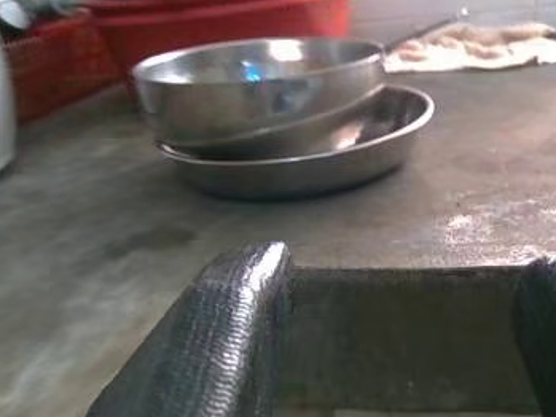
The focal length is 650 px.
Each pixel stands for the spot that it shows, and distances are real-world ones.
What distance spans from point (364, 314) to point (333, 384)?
0.04m

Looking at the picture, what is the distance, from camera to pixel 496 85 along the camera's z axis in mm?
551

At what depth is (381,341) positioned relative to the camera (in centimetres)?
28.2

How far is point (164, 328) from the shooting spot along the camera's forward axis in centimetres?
7.3

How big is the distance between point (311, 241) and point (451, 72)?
38.9cm

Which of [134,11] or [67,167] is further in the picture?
[134,11]

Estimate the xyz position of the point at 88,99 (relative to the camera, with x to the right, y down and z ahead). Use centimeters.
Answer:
(-20.8, -12.2, 75.3)

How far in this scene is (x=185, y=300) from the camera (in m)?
0.08

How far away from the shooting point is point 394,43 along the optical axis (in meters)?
0.80

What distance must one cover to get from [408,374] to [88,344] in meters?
0.14

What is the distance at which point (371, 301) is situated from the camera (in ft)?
0.90

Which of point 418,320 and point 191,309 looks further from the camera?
point 418,320

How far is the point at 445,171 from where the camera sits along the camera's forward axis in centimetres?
36.5

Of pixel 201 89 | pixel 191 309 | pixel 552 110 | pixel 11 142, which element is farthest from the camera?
pixel 11 142

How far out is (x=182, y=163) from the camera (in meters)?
0.36

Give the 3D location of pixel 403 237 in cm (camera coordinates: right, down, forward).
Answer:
(5.8, 1.3, 29.3)

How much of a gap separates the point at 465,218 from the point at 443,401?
0.09 meters

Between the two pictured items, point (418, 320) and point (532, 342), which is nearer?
point (532, 342)

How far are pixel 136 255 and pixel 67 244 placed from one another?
4.9cm

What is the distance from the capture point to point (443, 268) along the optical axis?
0.859 ft

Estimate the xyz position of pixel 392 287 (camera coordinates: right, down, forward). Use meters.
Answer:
(0.049, 0.033, 0.270)

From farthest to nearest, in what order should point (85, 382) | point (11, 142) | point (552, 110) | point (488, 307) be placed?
point (11, 142) > point (552, 110) > point (488, 307) > point (85, 382)

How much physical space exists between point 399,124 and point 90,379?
26.0 centimetres
